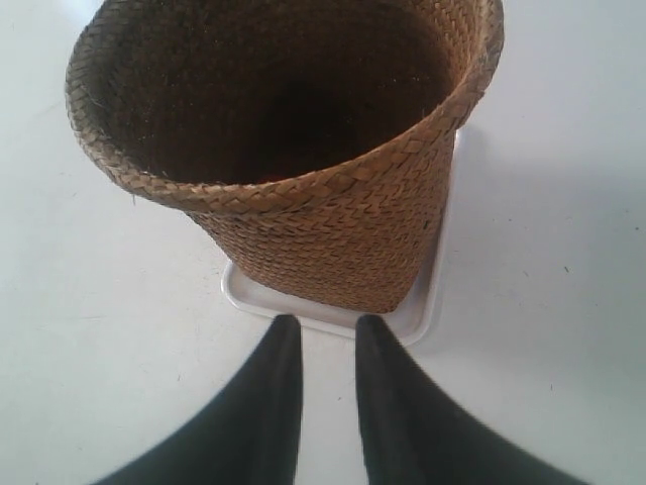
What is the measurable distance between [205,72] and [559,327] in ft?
1.214

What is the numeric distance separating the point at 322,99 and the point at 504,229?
224 millimetres

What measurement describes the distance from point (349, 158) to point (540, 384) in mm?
282

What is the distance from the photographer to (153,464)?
0.212ft

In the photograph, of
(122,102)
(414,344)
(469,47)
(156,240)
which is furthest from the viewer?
(156,240)

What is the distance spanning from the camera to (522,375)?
0.406 metres

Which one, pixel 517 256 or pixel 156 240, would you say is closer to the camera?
pixel 517 256

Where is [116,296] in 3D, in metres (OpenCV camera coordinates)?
(-0.203, 0.074, 0.497)

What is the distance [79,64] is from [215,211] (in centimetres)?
16.0

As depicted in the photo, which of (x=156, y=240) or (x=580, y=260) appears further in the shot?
(x=156, y=240)

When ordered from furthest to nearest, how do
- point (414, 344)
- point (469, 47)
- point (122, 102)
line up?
point (414, 344), point (122, 102), point (469, 47)

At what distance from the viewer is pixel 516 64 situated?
1.934 feet

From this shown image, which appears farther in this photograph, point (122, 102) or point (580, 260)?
point (580, 260)

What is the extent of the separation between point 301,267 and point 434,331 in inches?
6.23

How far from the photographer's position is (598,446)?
37.3 cm

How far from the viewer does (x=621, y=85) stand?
0.551 m

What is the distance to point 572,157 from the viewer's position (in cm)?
51.0

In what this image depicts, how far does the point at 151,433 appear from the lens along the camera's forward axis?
422 millimetres

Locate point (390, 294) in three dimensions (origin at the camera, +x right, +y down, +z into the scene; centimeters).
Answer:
(5.6, 5.9, 40.5)

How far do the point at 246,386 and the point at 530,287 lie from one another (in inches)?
16.19

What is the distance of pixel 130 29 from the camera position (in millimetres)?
358

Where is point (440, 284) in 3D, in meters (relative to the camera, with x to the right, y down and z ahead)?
(0.109, 0.057, 0.457)

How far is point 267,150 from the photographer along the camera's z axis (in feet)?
1.764
